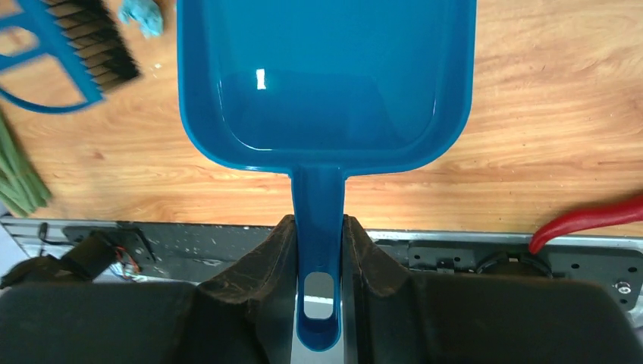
- pixel x=205, y=207 distance from viewpoint: 44 centimetres.
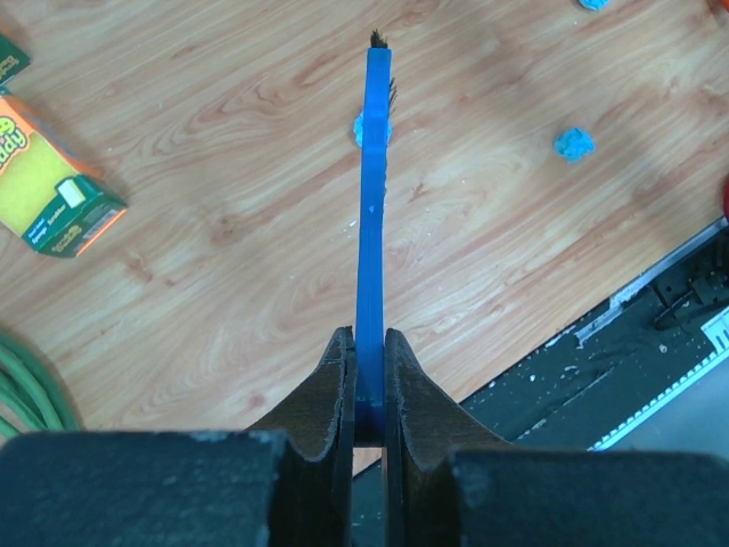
- pixel x=162, y=242 distance from viewpoint: 48 centimetres.
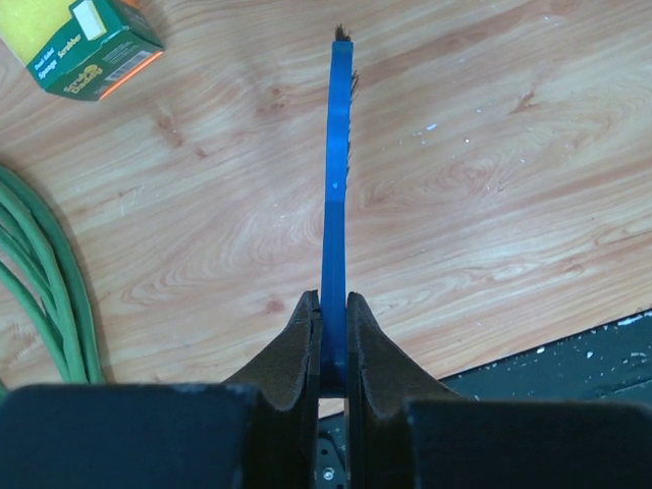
- pixel x=526, y=252 distance from viewpoint: 37 centimetres.
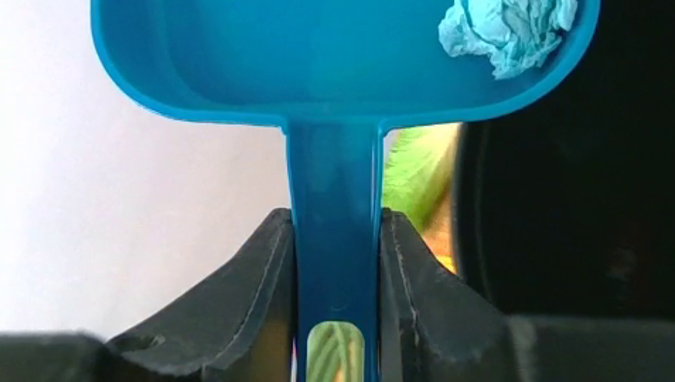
- pixel x=484, y=159 distance from viewpoint: 25 centimetres.
